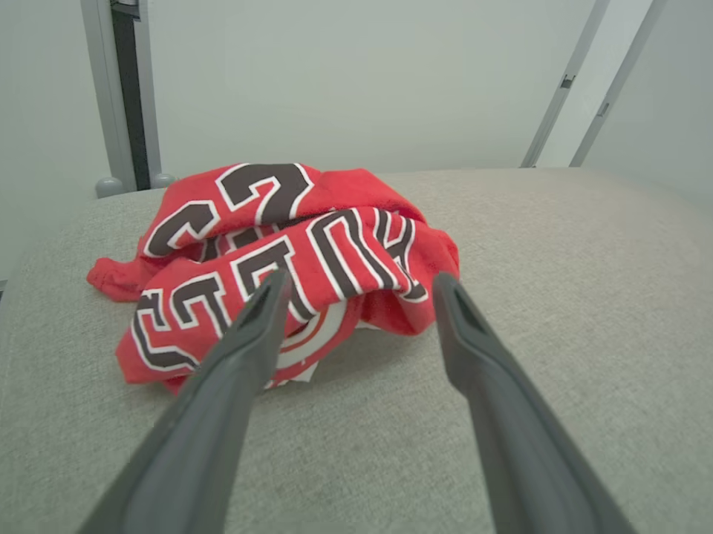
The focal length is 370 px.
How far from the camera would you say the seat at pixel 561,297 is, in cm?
29.6 cm.
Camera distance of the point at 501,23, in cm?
It's about 78.0 cm away.
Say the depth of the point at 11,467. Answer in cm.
The depth is 16.1 cm.
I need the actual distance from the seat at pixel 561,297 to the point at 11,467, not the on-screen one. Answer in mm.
Somewhere around 361 mm.
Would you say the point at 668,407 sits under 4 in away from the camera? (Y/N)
N
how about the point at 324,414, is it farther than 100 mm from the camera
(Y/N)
Y
